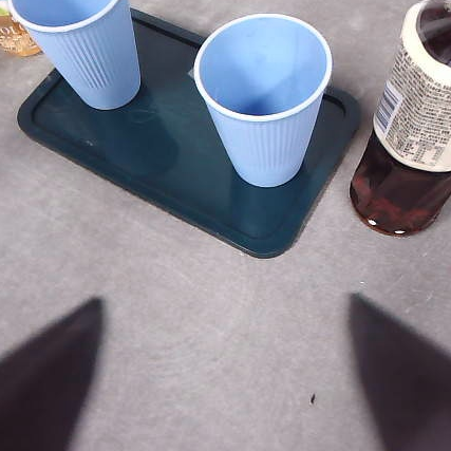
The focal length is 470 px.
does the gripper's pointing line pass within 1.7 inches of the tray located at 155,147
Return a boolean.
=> false
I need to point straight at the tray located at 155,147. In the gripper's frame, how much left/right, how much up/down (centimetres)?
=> left: 5.8 centimetres, then down: 3.4 centimetres
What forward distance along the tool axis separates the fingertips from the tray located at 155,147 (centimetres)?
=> approx. 28.2 centimetres
